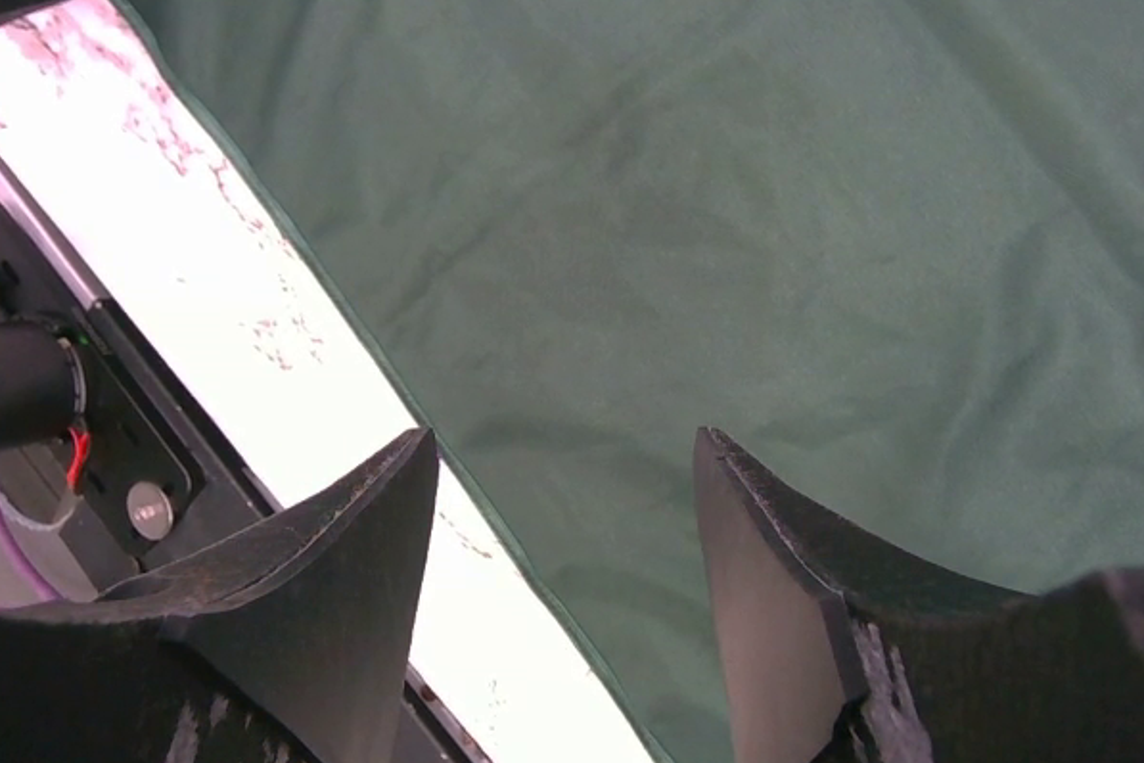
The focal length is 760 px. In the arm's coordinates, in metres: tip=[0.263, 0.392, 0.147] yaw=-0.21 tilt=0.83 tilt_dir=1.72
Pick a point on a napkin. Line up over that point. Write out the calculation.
Napkin: pixel (646, 171)
Where the gripper would land: (708, 364)
Error right in the image ≈ -0.023 m
Error up in the image ≈ 0.069 m
Image right, in the arm's axes = (cos(yaw), sin(yaw)) = (cos(-0.21), sin(-0.21)) = (0.978, -0.208)
Image up, in the arm's axes = (-sin(yaw), cos(yaw)) = (0.208, 0.978)
Move = error right × image right + error up × image up = -0.023 × (0.978, -0.208) + 0.069 × (0.208, 0.978) = (-0.008, 0.072) m
Target = tip + move = (0.263, 0.392) + (-0.008, 0.072) = (0.255, 0.464) m
Length of the move = √((-0.008)² + 0.072²) = 0.072 m
Lined up to begin with (within 0.02 m)? 0.072 ≥ 0.02, so no
